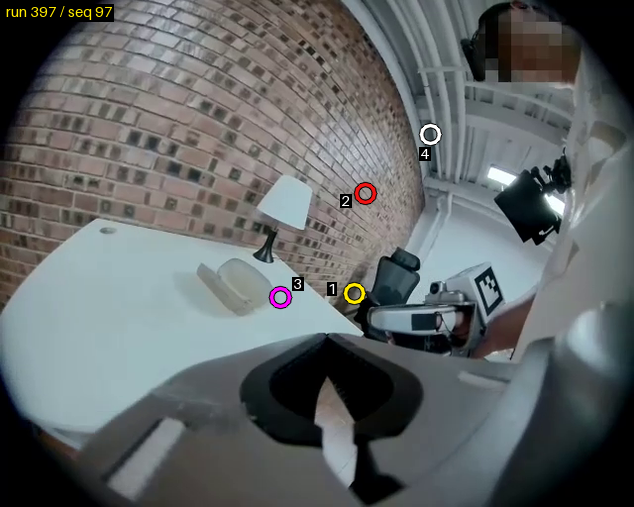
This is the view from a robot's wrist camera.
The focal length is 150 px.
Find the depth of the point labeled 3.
Roughly 441 millimetres.
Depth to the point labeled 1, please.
Roughly 1882 millimetres.
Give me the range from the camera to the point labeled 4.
Roughly 1321 millimetres.
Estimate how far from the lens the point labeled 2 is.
Roughly 1111 millimetres.
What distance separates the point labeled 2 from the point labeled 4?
Roughly 1501 millimetres.
